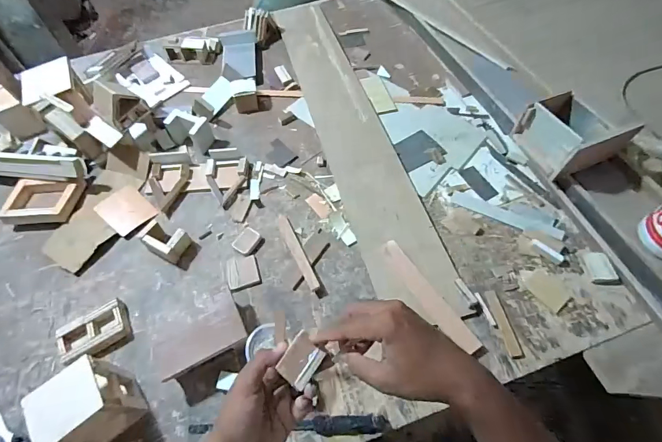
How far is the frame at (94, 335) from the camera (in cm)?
68.2
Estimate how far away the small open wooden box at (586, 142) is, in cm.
77.0
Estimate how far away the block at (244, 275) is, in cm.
73.8
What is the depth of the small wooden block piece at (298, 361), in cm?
38.9
